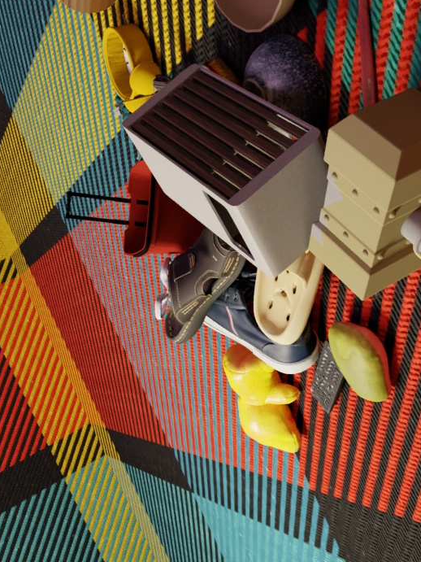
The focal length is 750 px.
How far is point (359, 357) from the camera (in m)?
0.907
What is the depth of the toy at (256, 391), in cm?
121.6
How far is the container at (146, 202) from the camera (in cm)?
110.5
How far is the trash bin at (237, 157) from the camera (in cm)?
82.0
